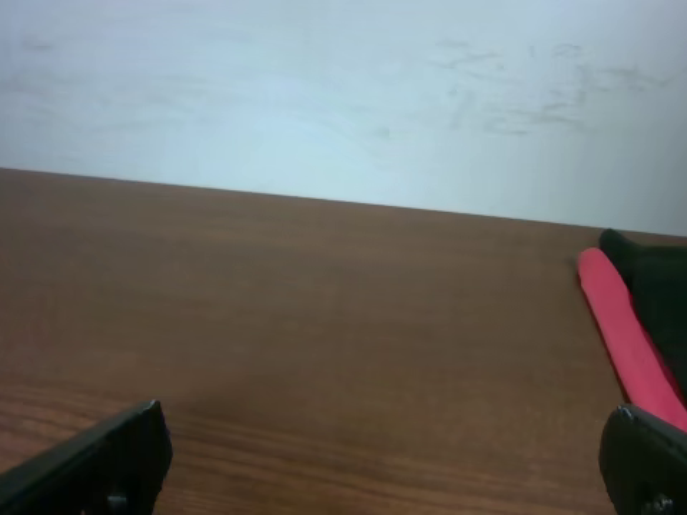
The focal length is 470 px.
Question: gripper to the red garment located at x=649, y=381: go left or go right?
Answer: right

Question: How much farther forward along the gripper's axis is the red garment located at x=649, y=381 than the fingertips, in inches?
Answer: roughly 8.3 in

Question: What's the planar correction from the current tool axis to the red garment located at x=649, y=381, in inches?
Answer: 7.9 in right, 6.4 in down

